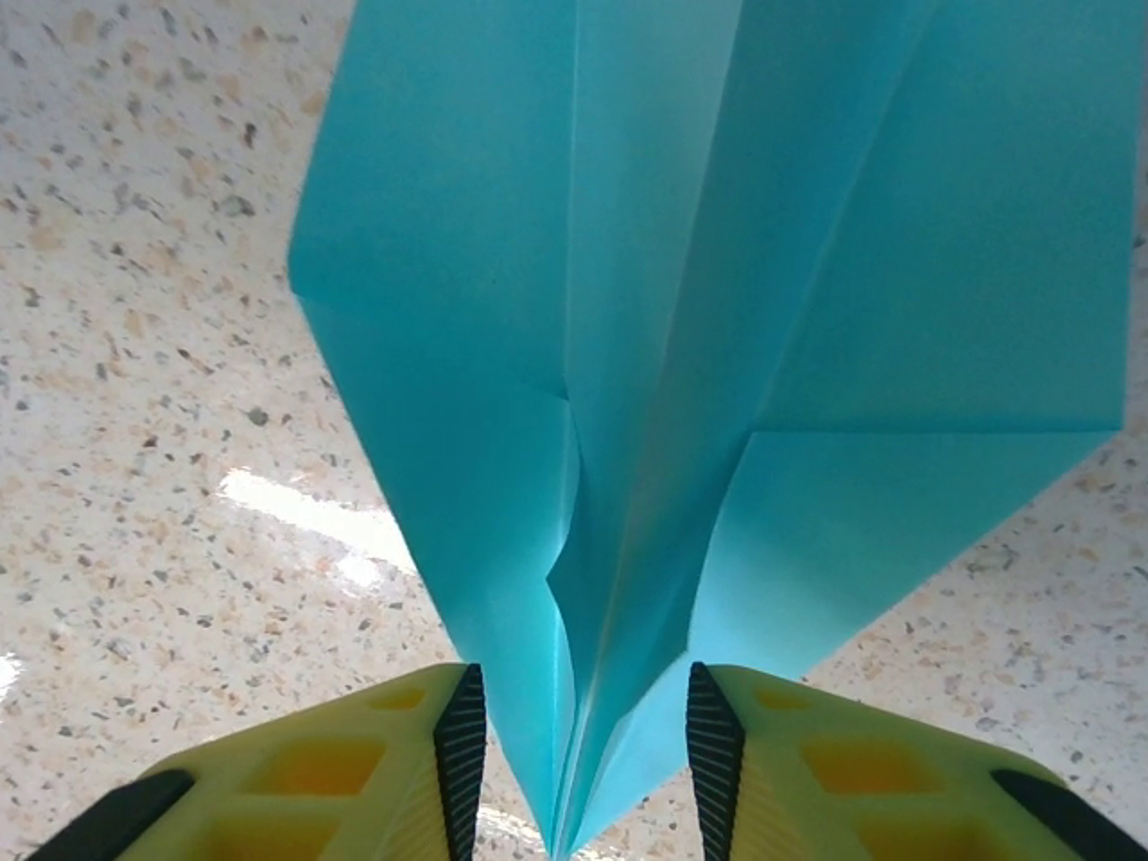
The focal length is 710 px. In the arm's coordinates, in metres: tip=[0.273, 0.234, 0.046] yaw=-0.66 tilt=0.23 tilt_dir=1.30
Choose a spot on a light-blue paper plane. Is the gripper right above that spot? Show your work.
Light-blue paper plane: pixel (714, 305)
Where the gripper would land: (594, 648)
Error right in the picture ≈ 0.016 m
Error up in the picture ≈ 0.049 m
Picture right, in the arm's axes = (cos(yaw), sin(yaw)) = (cos(-0.66), sin(-0.66)) = (0.790, -0.613)
Picture up, in the arm's axes = (-sin(yaw), cos(yaw)) = (0.613, 0.790)
Move = error right · picture right + error up · picture up = 0.016 · (0.790, -0.613) + 0.049 · (0.613, 0.790) = (0.043, 0.029) m
New position = tip + move = (0.273, 0.234) + (0.043, 0.029) = (0.316, 0.263) m
Length of the move = √(0.043² + 0.029²) = 0.052 m
Lined up (within 0.02 m)? 0.052 ≥ 0.02, so no
